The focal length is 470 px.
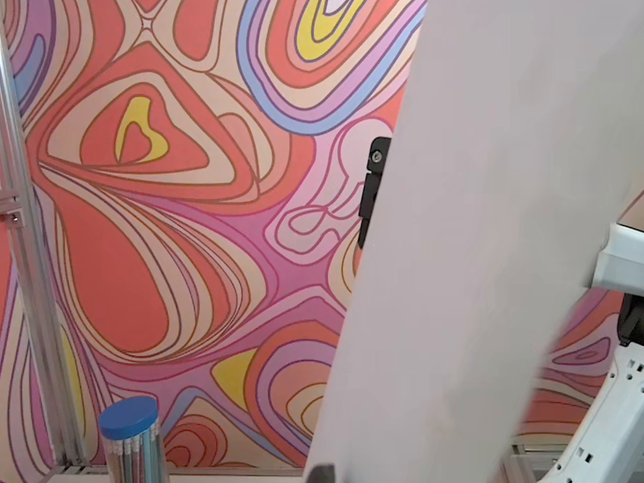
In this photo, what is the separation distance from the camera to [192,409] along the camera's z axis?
2.879 ft

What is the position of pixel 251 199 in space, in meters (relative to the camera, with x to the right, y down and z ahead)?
(-0.110, -0.065, 0.761)

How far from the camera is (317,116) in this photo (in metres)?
0.710

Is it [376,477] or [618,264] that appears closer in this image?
[376,477]

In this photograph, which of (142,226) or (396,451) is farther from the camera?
(142,226)

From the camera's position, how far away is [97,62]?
29.74 inches

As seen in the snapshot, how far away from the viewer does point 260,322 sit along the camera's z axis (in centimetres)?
81.1

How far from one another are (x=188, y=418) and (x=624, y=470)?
699 mm

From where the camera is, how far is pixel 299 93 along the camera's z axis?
2.320ft

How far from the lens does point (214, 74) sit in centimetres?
72.5

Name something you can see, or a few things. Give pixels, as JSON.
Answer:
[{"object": "stationery paper", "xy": [518, 178]}]

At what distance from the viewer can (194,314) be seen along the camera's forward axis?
83.1cm

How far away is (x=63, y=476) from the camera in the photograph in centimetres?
86.0

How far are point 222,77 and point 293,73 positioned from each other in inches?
4.40

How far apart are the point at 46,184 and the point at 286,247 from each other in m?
0.421

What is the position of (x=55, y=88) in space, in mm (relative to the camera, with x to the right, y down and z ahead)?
(-424, -231, 779)

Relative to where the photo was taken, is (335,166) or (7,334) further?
(7,334)

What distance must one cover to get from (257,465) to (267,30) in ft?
2.290
